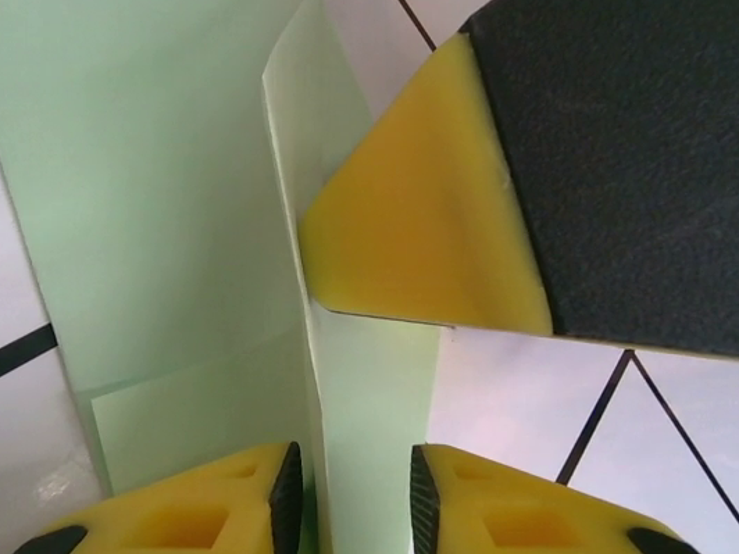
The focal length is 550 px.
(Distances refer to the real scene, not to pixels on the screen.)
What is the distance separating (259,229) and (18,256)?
1.83 inches

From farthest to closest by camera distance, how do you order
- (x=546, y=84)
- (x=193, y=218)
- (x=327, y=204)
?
1. (x=193, y=218)
2. (x=327, y=204)
3. (x=546, y=84)

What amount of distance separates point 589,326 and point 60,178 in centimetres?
9.1

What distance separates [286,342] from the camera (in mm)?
113

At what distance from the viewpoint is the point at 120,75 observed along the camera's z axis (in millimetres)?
112

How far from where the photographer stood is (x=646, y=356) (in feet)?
0.67

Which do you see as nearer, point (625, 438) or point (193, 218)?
point (193, 218)

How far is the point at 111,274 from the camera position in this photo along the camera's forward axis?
0.319 ft

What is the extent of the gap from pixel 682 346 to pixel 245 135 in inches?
3.97

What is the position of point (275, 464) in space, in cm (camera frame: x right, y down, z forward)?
(-1.4, 2.8, 8.2)

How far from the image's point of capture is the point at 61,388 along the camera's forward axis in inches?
3.40

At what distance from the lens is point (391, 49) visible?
0.569 ft

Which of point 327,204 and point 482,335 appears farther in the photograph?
point 482,335

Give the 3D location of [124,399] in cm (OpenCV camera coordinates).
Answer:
(-4.2, 2.1, 9.1)

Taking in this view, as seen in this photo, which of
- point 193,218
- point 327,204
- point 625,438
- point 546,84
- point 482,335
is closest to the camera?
point 546,84

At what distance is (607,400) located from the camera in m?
0.18

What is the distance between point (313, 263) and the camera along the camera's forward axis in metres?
0.09

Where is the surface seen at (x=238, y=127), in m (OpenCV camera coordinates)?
(-0.030, -0.035, 0.126)

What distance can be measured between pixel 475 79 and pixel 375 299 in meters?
0.03

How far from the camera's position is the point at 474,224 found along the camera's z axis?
0.204ft

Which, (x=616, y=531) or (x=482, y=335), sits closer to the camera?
(x=616, y=531)

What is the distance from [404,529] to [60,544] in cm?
7.4
